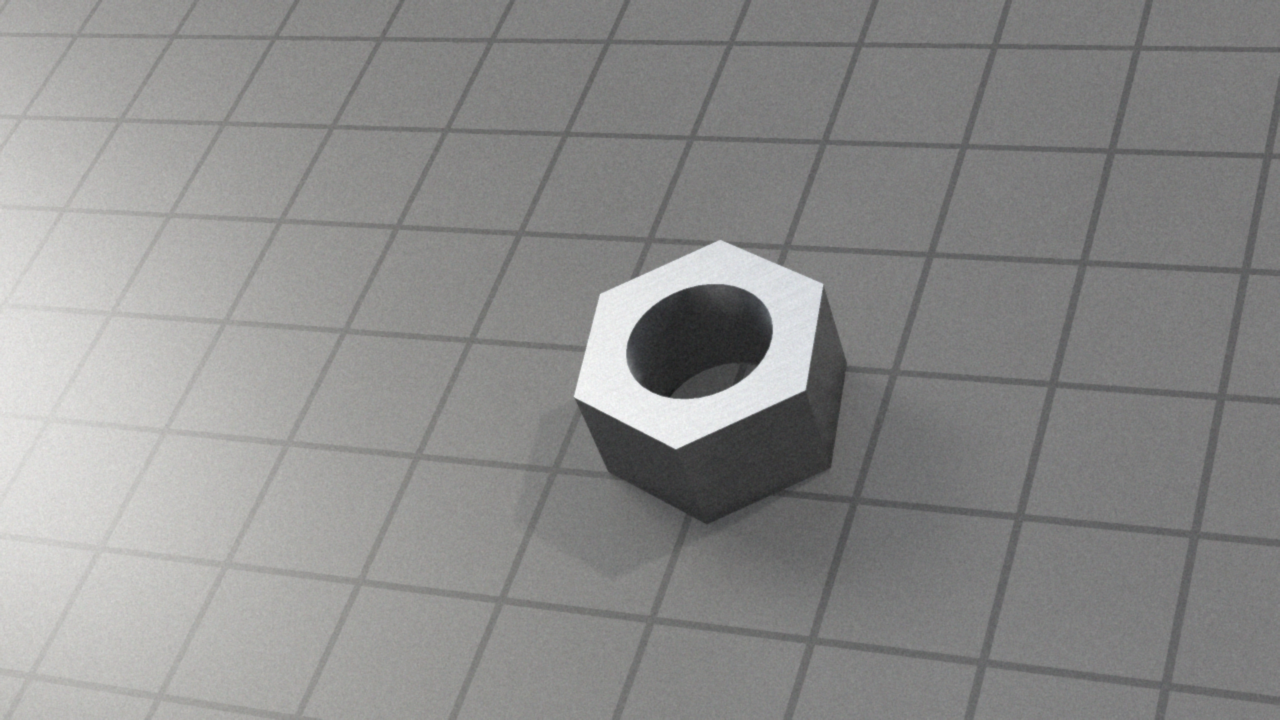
estimated depth of the nut near (692, 338) - 14 inches
estimated depth of point (765, 472) - 13 inches
estimated depth of point (626, 121) - 16 inches
estimated depth of point (633, 178) - 16 inches
estimated depth of point (807, 428) - 13 inches
estimated depth of point (837, 422) - 14 inches
